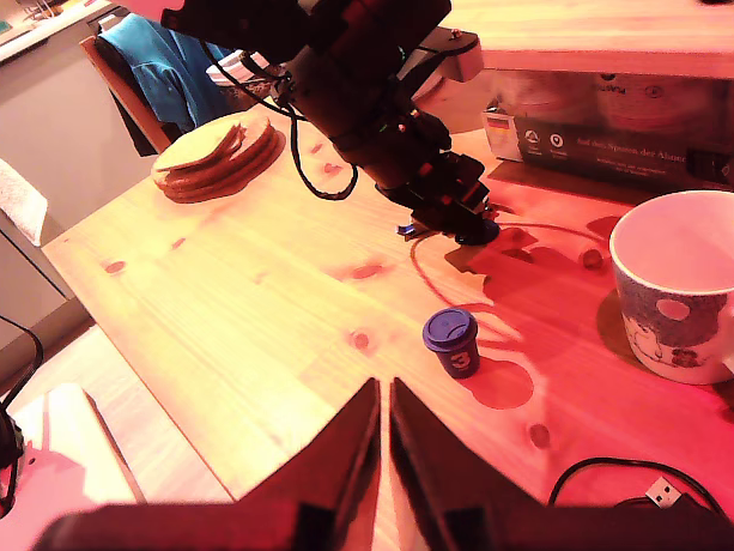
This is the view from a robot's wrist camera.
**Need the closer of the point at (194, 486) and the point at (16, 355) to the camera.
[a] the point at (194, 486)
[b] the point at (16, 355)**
a

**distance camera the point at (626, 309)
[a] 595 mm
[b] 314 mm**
b

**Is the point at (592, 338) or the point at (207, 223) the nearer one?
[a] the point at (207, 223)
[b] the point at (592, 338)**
b

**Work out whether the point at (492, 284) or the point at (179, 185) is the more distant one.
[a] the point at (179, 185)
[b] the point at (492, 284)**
a

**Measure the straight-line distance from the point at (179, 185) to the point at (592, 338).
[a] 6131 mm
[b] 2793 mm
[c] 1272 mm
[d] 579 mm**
d

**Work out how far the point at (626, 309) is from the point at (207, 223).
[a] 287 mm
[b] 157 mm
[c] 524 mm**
c

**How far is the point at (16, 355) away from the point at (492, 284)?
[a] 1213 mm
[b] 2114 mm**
b

